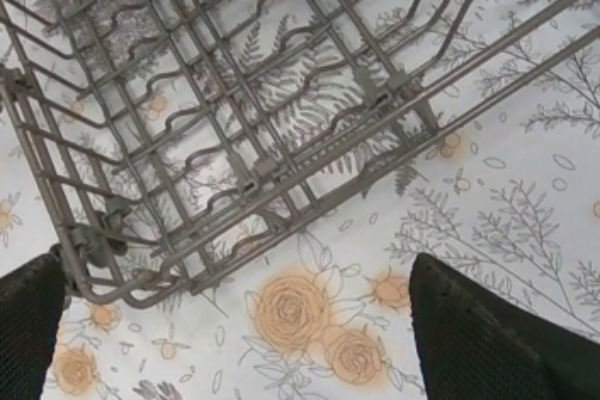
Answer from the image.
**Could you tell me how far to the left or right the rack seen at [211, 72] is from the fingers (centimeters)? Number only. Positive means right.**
-1.7

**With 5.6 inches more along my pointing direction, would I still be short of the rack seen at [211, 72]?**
yes

